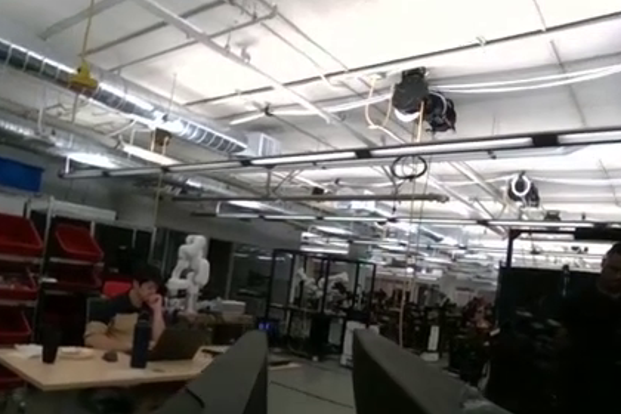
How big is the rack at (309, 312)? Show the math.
Physical span ~ 126.1 cm
Edge pixels: (266, 299), (370, 314)
Apparent span = sqrt((370 - 266)**2 + (314 - 299)**2) = 105 px
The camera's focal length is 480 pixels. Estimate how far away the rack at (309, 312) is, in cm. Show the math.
Depth = focal length * physical span / apparent span = 480 * 126.1 / 105 = 576.5 cm
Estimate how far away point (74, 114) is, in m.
4.829
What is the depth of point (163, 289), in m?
3.342
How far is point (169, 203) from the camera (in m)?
5.762
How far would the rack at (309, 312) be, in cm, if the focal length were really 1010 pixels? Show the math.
Depth = focal length * physical span / apparent span = 1010 * 126.1 / 105 = 1213.0 cm
